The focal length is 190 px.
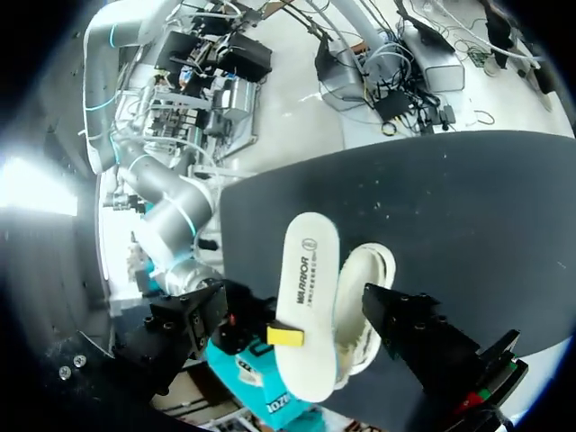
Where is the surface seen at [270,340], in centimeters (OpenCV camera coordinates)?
(-2.5, 13.3, 18.0)

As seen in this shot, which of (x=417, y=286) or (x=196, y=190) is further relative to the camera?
(x=196, y=190)

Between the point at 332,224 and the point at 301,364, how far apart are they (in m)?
0.169

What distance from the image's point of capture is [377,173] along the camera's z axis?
0.930 ft

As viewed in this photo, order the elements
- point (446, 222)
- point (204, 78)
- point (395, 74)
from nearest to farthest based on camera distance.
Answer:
point (446, 222), point (395, 74), point (204, 78)

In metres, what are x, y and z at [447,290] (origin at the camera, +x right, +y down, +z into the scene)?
(0.232, 0.104, 0.200)

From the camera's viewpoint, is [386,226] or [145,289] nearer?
[386,226]

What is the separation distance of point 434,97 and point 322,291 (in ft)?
3.452

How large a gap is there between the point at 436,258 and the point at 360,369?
0.789 ft

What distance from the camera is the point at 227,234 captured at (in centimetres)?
63.6

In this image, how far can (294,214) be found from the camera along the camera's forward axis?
0.412 metres

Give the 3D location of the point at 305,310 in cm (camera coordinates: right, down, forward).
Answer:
(1.3, 9.3, 18.3)

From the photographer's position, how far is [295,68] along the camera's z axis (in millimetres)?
1346

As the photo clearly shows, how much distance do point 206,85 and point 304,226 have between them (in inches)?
97.03

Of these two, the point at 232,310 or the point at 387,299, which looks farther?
the point at 232,310

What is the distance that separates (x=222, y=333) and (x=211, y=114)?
235.7cm

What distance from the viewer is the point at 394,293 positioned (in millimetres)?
80

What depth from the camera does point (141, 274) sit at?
4.341 feet

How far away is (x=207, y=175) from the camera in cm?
125.9

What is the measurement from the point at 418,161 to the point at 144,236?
1.530ft

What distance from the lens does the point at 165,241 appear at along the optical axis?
270mm

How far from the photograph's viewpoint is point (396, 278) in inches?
10.35

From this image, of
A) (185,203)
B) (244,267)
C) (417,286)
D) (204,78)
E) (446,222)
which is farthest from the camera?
(204,78)
